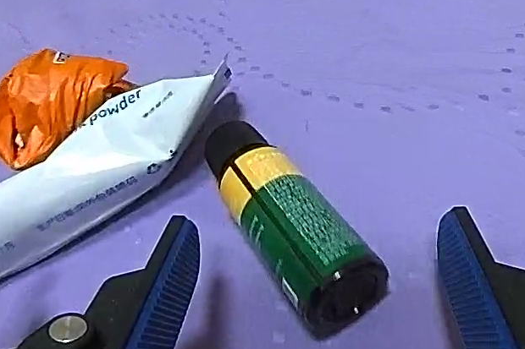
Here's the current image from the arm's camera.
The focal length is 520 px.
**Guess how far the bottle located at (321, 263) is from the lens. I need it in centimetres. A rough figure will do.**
I'd estimate 11 cm.

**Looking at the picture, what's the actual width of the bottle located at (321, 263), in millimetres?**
Roughly 22 mm.

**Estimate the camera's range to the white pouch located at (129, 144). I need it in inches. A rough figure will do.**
The camera is 6 in from the white pouch located at (129, 144).

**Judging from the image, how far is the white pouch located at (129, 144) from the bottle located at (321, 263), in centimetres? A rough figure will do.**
They're about 7 cm apart.

